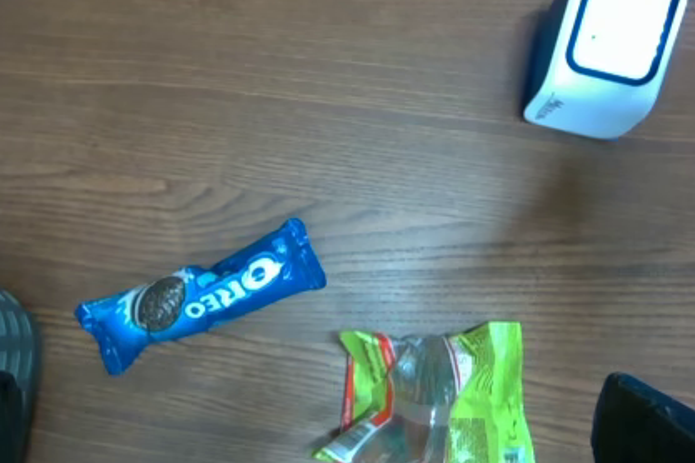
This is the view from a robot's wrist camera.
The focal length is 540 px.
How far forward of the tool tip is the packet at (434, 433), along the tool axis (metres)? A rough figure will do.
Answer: 0.21 metres ahead.
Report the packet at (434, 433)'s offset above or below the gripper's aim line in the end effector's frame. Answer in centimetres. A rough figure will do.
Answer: Shift 24 centimetres down.
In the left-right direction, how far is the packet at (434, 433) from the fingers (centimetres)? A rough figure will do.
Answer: 10 centimetres to the right, approximately.
